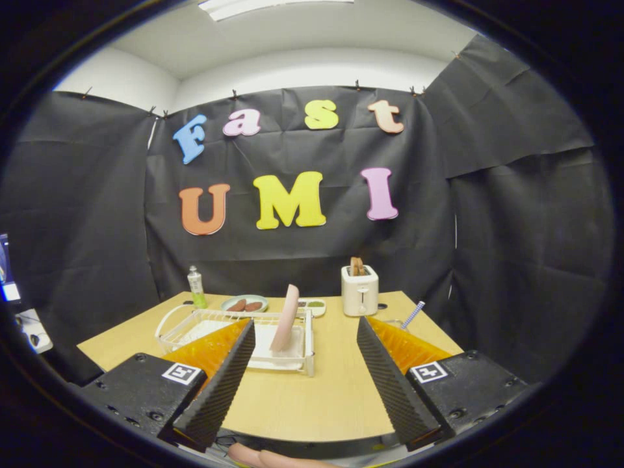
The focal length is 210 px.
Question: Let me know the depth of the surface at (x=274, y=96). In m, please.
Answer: Roughly 0.967 meters.

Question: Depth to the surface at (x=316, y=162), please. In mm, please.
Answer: Roughly 991 millimeters.

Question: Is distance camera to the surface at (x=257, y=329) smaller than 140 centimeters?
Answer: Yes.

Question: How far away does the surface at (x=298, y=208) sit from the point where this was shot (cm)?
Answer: Roughly 100.2 centimeters.

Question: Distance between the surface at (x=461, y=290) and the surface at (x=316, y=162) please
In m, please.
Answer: Roughly 1.075 meters.

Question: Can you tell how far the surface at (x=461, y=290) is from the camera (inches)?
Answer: Roughly 33.6 inches.

